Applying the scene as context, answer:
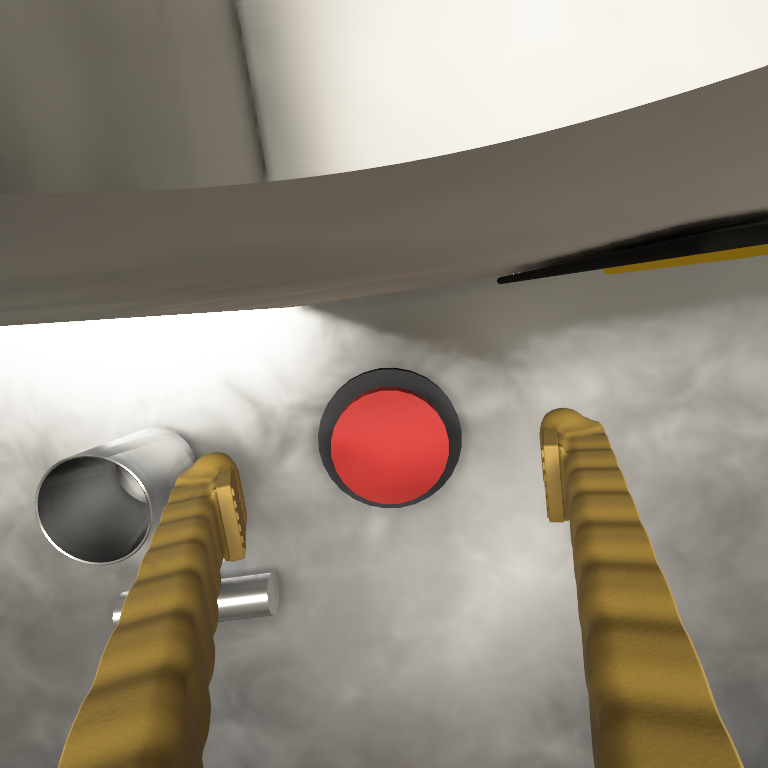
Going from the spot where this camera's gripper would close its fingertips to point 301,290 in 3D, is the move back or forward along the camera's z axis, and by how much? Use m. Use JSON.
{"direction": "back", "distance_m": 0.126}

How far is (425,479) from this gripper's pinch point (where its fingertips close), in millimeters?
60

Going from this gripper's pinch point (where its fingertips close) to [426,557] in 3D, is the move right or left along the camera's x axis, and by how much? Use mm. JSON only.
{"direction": "right", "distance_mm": 25}

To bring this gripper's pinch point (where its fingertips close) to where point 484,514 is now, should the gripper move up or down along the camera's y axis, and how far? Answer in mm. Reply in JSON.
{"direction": "down", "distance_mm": 44}

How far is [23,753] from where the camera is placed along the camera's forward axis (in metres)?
0.35

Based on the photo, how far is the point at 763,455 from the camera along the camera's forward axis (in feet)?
0.99

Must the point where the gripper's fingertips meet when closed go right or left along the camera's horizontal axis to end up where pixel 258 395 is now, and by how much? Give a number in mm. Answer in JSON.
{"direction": "left", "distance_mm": 83}

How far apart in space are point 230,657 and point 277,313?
24.3 centimetres

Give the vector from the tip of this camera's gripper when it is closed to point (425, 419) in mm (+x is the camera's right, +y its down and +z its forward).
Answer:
(21, -21, 48)

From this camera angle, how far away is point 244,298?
101mm

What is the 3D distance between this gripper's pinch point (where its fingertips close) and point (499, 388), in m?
0.10

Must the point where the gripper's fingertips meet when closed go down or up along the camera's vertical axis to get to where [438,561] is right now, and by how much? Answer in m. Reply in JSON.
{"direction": "down", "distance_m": 0.078}

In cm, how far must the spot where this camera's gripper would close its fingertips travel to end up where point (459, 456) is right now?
8.9

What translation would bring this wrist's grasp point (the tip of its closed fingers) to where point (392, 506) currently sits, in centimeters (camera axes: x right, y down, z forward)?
(0.2, 3.7, 7.4)

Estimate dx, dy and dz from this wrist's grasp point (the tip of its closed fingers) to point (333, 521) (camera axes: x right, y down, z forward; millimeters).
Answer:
(-37, 50, 85)

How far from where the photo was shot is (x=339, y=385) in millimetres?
299

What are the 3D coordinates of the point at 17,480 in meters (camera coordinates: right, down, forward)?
(-0.241, 0.064, 0.313)

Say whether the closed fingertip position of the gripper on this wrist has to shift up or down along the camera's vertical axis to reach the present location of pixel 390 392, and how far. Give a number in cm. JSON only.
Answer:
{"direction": "up", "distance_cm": 3.7}

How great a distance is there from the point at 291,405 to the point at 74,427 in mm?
142

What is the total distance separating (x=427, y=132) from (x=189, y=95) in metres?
0.14
